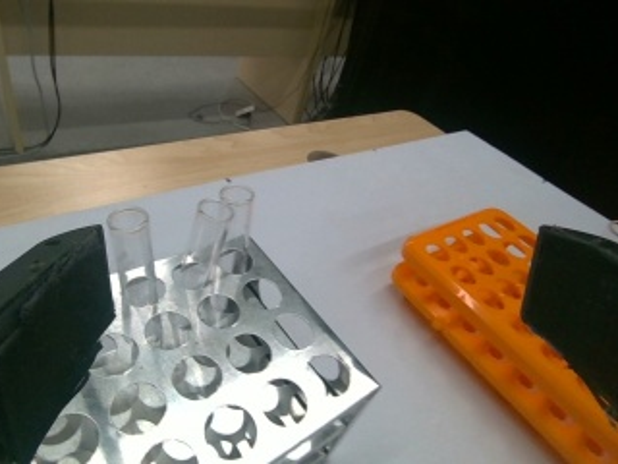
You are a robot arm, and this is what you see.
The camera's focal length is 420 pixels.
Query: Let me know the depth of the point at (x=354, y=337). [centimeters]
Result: Somewhere near 29 cm.
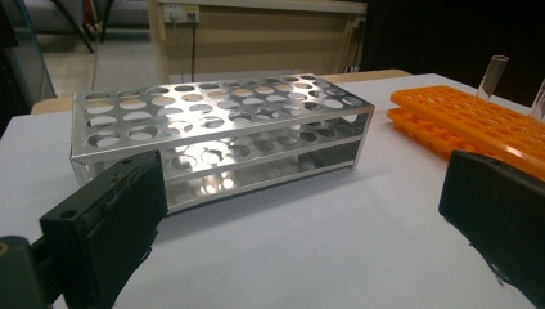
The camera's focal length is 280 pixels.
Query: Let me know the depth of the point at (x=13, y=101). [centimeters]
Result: Somewhere near 111 cm.
